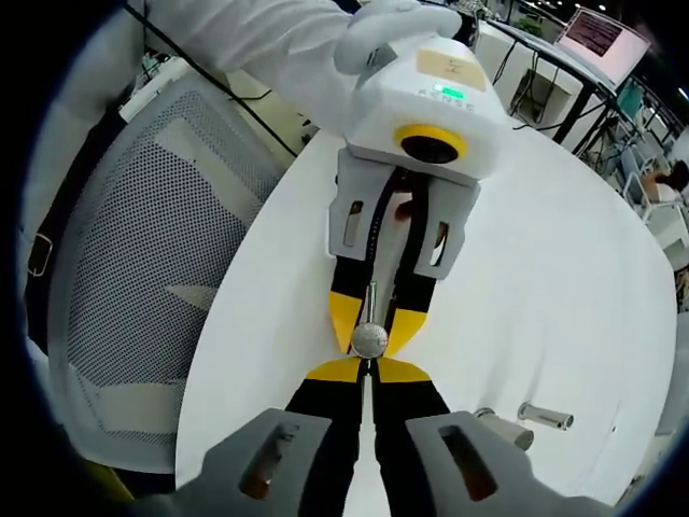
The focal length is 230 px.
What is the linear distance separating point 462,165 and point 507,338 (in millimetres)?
164

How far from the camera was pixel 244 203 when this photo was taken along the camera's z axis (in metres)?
0.221

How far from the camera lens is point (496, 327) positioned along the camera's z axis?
16.9 cm

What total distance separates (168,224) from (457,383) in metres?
0.294

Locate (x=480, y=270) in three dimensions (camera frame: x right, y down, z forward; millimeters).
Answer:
(112, 10, 187)

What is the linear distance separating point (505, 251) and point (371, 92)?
0.200m

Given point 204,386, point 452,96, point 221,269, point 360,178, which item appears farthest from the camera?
point 221,269

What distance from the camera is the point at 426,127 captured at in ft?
0.209

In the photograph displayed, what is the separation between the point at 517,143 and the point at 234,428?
50.1 centimetres

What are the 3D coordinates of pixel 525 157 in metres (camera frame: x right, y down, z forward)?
(0.247, -0.152, 0.243)

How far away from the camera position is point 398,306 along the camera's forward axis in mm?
134

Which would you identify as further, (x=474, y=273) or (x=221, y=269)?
(x=221, y=269)

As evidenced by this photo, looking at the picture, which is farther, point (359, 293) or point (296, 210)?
point (296, 210)

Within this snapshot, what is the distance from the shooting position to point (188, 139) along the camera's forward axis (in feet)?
0.483

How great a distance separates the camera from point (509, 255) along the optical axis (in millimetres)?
192

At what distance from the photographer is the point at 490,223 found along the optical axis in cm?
20.5

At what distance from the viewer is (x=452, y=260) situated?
0.417 ft

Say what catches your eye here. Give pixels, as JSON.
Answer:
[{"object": "mesh chair", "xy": [152, 270]}]
